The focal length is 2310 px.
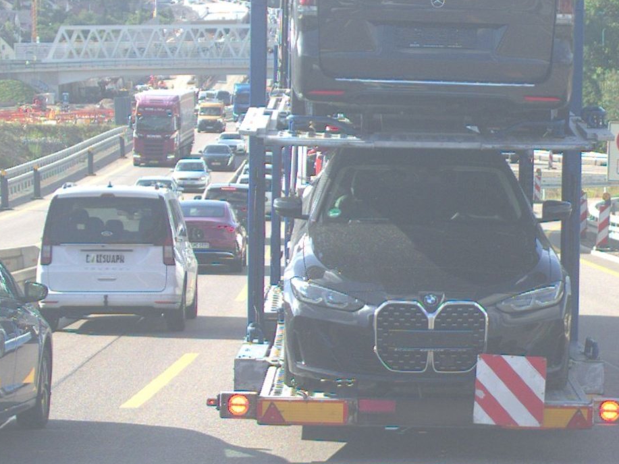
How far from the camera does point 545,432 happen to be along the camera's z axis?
544 inches

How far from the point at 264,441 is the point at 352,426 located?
6.13ft

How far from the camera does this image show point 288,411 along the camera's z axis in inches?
557

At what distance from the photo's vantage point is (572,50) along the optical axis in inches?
565

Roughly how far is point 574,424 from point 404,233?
1670mm

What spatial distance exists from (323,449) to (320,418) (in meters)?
0.42

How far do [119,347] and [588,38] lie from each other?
11938 millimetres

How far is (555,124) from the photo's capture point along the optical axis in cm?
1506

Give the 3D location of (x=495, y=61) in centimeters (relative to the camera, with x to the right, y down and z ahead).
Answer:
(117, -107, 1453)

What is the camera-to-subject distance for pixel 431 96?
14565 millimetres

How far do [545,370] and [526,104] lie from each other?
70.4 inches

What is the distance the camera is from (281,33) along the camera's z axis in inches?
687

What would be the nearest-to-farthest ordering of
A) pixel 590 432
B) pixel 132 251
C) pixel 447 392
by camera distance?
pixel 590 432, pixel 447 392, pixel 132 251

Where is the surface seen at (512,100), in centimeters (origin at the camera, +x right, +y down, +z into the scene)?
(127, -82, 1449)

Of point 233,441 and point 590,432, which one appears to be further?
point 233,441

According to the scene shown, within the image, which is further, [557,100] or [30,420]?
[30,420]

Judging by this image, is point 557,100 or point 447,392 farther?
point 447,392

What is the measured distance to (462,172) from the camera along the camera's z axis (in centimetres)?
1597

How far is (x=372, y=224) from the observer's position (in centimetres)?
1482

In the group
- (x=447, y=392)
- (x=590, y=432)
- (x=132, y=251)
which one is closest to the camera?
(x=590, y=432)

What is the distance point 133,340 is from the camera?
2688 centimetres

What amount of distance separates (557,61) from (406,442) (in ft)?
9.50

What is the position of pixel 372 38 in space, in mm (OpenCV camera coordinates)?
(398, -1204, 14520)
